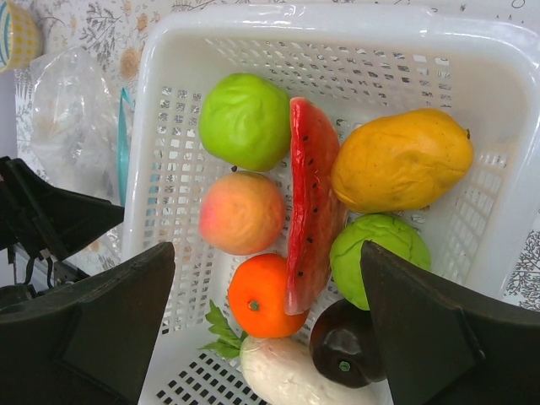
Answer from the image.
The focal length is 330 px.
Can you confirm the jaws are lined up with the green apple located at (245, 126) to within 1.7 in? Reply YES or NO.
YES
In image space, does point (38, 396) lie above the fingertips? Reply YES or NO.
NO
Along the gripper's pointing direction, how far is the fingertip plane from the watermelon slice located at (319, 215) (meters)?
0.072
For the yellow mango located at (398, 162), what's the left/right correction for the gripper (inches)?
3.1 to the right
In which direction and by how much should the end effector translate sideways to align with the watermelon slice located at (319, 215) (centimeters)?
3.7 to the right
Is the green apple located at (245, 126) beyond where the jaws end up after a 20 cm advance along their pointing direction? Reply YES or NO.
NO
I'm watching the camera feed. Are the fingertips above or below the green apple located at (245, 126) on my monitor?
below
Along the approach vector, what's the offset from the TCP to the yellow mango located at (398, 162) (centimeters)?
6.6
